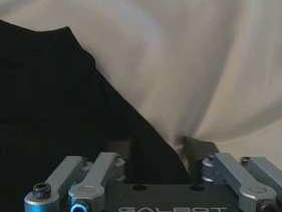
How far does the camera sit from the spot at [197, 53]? 233 mm
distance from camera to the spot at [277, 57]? 217 mm
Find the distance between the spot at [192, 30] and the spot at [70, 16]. 85 mm
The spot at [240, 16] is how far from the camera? 245 mm
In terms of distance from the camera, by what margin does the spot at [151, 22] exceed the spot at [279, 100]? 60 mm
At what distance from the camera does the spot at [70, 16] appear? 266 mm
